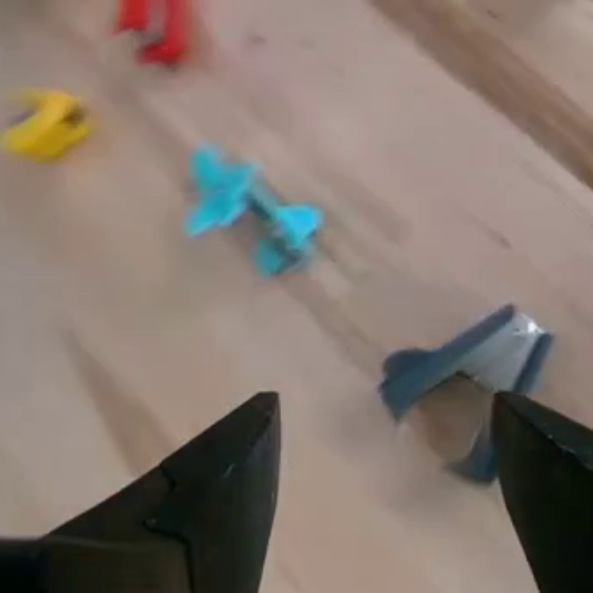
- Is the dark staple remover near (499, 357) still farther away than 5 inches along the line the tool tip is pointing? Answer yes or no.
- No.
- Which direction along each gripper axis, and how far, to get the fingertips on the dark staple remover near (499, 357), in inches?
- Right by 1.6 inches, down by 0.8 inches, forward by 2.8 inches.
